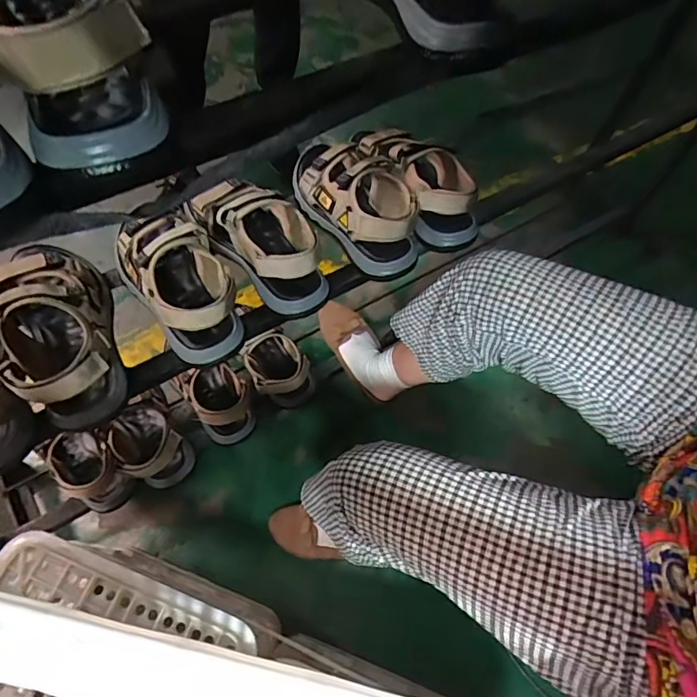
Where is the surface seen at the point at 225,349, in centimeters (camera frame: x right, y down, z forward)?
(-15.6, 0.1, 57.9)

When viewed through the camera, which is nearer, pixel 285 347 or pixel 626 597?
pixel 626 597

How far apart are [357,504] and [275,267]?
0.979 ft

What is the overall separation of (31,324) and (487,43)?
1.946 feet

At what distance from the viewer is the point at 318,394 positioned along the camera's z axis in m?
0.90

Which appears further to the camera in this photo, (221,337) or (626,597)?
(221,337)

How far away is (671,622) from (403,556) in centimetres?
20.7

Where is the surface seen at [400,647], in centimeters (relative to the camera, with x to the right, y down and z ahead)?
(8.6, 49.1, 75.2)

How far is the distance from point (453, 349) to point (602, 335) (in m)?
0.19

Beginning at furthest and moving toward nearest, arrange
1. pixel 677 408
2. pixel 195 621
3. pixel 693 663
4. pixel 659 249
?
pixel 659 249, pixel 195 621, pixel 677 408, pixel 693 663

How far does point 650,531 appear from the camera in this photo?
1.268 feet

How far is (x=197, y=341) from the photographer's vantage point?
0.57 m

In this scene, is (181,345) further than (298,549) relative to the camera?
No

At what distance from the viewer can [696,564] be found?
0.35 meters

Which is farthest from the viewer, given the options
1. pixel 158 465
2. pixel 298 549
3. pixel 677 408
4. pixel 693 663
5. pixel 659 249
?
pixel 659 249

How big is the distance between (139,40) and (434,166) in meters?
0.55

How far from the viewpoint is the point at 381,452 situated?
458mm

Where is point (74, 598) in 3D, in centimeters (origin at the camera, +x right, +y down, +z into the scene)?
(-33.6, 30.7, 56.2)

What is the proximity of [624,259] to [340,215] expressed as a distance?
1.02 metres

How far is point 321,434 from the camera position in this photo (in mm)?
962

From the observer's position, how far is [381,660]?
29.53 inches

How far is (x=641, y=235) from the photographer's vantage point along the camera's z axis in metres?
1.26

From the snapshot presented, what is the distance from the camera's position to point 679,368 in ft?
1.43
